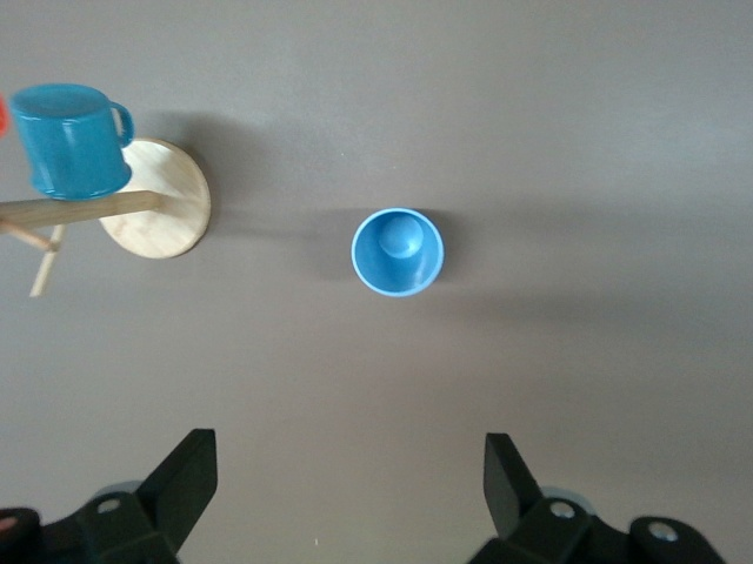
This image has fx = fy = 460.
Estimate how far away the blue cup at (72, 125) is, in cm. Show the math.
Physical span ~ 9.0 cm
Edges: (72, 85), (72, 199)
Span in the image = 199 - 85 = 114 px
Distance from the camera = focal length * physical span / span in the image = 460 * 9.0 / 114 = 36.3 cm
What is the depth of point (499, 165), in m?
0.469
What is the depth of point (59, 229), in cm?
37.4
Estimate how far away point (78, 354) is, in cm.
56.3
